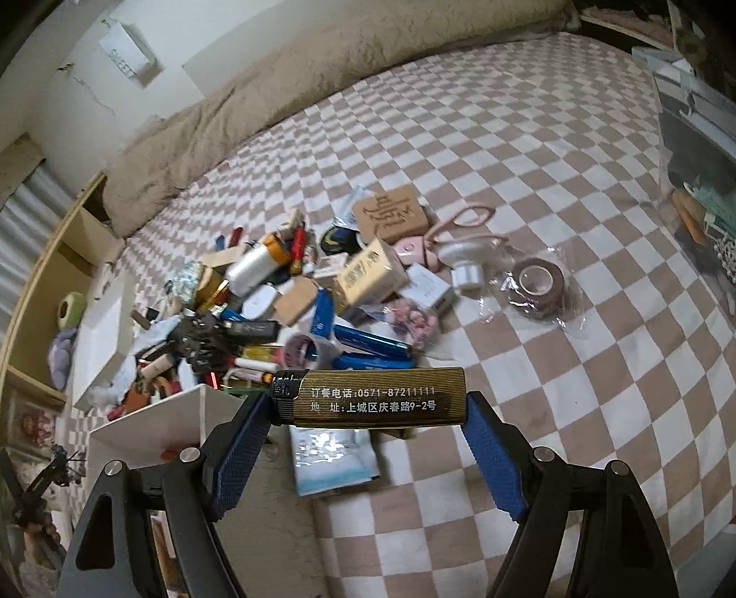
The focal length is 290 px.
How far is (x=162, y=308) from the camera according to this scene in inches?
18.60

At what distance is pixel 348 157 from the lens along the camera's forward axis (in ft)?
1.50

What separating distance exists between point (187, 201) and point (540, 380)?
3.069ft

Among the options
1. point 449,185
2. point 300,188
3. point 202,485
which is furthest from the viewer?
point 300,188

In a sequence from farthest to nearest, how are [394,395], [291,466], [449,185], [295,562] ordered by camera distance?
[449,185], [291,466], [295,562], [394,395]

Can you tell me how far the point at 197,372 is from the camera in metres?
0.29

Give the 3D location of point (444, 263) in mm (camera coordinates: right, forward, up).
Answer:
(65, 243, 31)

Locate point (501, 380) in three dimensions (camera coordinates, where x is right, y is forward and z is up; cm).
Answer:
(10.0, 19.7, -5.9)

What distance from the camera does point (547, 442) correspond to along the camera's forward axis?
0.16m

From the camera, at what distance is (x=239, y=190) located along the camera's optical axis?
1.887 feet

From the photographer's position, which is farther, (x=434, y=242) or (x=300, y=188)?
(x=300, y=188)

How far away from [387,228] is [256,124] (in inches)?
28.35

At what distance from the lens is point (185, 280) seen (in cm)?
39.2

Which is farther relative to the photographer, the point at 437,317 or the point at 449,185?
the point at 449,185

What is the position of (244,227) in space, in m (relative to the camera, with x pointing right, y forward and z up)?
(-0.216, 0.473, 0.127)

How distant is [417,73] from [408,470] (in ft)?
2.69

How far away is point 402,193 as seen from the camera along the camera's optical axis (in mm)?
308

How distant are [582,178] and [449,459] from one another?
0.33 metres

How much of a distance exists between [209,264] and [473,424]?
1.475ft

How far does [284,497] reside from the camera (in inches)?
6.84

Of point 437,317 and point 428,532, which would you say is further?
point 437,317

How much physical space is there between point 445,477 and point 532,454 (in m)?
0.14

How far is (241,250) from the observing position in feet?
1.30
